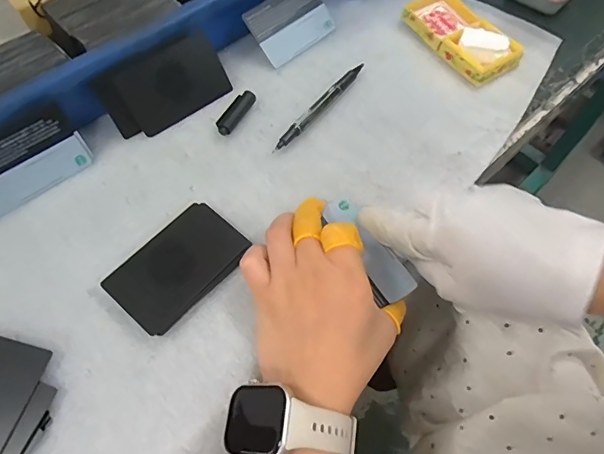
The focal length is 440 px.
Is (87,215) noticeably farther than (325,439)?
Yes

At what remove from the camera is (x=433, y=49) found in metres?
0.416

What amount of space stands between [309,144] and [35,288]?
224 mm

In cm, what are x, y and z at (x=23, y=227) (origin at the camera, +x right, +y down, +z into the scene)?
(-20.1, 0.0, 31.8)

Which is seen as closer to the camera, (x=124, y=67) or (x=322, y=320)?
(x=322, y=320)

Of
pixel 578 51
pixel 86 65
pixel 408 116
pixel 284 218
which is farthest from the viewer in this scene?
pixel 578 51

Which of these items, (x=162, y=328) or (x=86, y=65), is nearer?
(x=162, y=328)

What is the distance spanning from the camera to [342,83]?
14.95 inches

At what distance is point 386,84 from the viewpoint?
0.398 m

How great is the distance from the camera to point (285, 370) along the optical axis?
0.257m

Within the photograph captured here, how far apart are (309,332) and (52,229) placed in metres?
0.206

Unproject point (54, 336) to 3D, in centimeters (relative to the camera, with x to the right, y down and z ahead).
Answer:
(-15.7, 6.9, 27.9)

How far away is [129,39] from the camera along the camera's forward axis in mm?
337

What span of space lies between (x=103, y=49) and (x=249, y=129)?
12.3cm

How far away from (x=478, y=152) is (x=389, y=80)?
10.8 centimetres

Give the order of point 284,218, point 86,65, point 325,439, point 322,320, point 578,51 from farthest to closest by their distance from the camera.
point 578,51, point 86,65, point 284,218, point 322,320, point 325,439

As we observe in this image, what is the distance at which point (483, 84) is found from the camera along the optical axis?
1.283ft

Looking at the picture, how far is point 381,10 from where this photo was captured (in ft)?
1.463

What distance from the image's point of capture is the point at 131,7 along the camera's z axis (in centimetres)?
35.7

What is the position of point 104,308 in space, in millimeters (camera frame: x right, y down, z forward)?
(-130, 54, 290)

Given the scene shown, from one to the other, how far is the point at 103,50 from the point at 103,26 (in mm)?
32

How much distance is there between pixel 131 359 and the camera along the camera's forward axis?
0.275 metres
